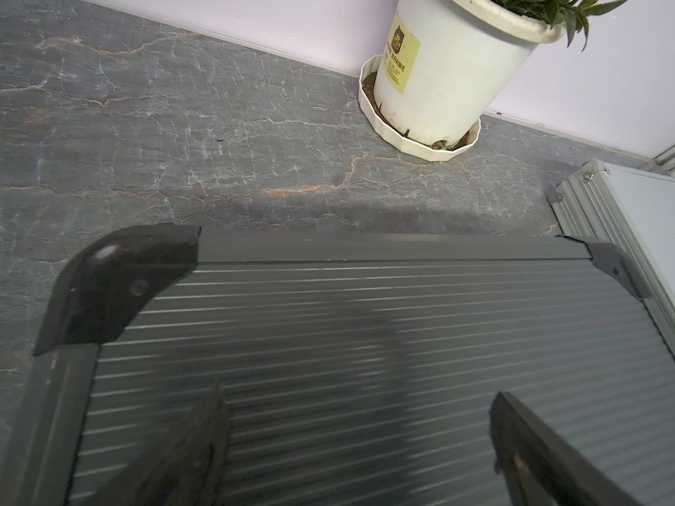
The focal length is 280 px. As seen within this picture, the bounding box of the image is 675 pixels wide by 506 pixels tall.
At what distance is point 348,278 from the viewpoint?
0.134 meters

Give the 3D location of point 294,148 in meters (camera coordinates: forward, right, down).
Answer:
(0.288, -0.043, -0.099)

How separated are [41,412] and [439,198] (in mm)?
316

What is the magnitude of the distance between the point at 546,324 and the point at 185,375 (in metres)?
0.177

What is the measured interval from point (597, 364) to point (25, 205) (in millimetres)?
374

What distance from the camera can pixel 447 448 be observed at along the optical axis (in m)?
0.112

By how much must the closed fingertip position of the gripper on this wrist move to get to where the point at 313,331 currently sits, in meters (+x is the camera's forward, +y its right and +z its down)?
(0.023, -0.014, -0.019)

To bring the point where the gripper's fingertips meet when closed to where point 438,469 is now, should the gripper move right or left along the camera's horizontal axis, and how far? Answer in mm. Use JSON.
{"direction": "right", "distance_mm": 34}

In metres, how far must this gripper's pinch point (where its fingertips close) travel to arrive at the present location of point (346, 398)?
0.016

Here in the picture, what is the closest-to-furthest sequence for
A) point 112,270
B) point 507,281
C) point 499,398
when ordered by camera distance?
point 499,398 < point 112,270 < point 507,281

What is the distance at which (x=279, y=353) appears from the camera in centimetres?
11.2

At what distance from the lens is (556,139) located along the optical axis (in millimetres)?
433

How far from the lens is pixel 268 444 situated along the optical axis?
0.100m

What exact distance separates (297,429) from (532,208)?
373 mm

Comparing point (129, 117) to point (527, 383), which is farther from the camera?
point (129, 117)

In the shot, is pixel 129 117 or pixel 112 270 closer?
pixel 112 270

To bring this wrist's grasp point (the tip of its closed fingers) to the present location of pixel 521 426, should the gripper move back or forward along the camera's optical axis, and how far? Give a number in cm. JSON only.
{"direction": "back", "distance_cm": 2.0}

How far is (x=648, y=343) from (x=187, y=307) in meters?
0.260

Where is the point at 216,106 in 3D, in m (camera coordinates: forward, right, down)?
(0.286, -0.120, -0.136)

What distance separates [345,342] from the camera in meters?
0.120

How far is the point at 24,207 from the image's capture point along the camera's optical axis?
20.5 cm

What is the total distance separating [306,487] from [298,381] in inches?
1.23

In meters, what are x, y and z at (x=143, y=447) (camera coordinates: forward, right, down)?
(0.093, -0.061, 0.057)

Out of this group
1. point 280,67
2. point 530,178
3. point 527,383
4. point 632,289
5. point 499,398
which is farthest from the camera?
point 530,178

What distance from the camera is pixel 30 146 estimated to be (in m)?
0.224

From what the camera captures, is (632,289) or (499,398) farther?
(632,289)

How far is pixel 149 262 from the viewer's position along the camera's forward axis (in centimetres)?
11.3
